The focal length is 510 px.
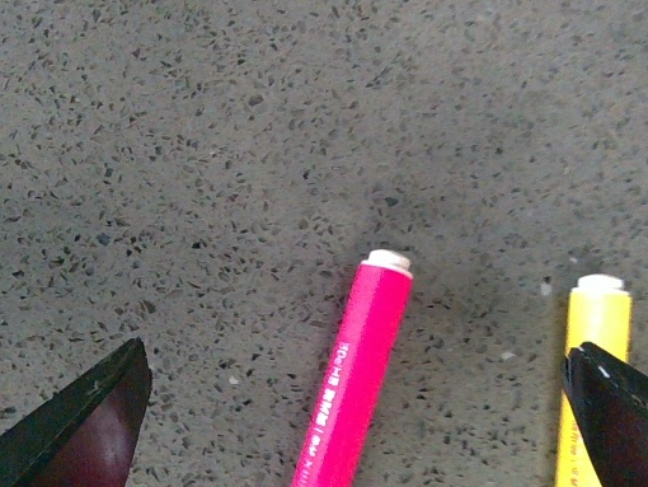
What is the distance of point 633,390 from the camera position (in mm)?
82

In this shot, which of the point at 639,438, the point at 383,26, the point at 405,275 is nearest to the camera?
the point at 639,438

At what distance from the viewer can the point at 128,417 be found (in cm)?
8.9

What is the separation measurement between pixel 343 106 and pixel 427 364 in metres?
0.082

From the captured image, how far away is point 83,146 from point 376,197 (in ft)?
0.295

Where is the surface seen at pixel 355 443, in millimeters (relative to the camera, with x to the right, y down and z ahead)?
(8, 52, 133)

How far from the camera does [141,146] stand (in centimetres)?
15.1

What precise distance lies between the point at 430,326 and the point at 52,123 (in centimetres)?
12.8

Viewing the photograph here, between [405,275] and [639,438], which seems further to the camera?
[405,275]

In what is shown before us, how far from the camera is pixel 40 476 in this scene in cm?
6.5

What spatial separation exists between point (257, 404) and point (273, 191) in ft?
0.203

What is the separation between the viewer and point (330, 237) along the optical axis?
15.0cm

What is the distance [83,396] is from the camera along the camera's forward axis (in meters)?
0.078

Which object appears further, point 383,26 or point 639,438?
point 383,26

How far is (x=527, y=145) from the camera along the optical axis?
159 millimetres

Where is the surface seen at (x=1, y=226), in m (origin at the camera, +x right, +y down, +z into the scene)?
(-0.095, -0.005, 0.144)

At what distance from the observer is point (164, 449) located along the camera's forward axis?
13.8cm

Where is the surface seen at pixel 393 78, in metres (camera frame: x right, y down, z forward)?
(0.022, -0.052, 0.160)

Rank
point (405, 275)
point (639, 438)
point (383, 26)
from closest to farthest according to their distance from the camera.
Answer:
1. point (639, 438)
2. point (405, 275)
3. point (383, 26)

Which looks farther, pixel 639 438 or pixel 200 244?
pixel 200 244

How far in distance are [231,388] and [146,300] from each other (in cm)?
3.5

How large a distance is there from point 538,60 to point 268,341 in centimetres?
12.3

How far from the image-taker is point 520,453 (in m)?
0.143
